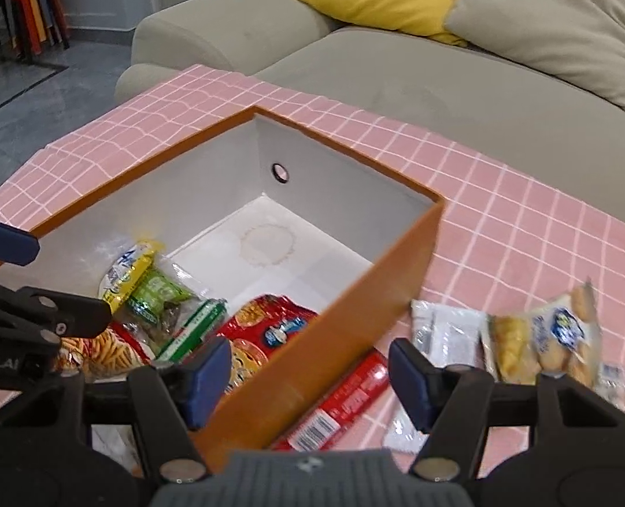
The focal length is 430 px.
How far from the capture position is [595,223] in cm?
44.6

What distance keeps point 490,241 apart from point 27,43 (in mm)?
2604

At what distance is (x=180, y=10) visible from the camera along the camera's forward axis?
31.28 inches

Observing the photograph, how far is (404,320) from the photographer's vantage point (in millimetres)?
366

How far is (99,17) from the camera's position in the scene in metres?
1.974

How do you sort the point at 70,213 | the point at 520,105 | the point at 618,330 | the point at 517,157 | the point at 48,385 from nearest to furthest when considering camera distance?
the point at 48,385, the point at 70,213, the point at 618,330, the point at 517,157, the point at 520,105

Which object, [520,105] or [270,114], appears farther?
[520,105]

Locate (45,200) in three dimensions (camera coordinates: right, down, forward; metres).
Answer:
(-0.339, -0.066, 0.474)

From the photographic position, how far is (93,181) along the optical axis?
0.496 meters

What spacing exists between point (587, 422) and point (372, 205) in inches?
11.89

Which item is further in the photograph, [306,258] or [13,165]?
[13,165]

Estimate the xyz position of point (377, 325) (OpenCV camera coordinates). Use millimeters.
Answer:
(49, 55, 325)

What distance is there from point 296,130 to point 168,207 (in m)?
0.137

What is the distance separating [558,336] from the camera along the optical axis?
0.924 feet

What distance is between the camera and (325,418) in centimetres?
29.1

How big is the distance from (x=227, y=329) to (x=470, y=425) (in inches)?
10.96

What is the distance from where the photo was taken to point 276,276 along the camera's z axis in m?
0.399

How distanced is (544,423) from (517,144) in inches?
22.96

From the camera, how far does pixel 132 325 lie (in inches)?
13.02

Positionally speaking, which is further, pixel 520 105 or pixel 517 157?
pixel 520 105

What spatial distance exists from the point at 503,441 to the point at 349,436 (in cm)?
11.9

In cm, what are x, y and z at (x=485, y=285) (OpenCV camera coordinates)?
(16.4, 3.1, 39.0)

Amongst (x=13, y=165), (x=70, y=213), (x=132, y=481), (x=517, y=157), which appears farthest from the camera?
(x=13, y=165)
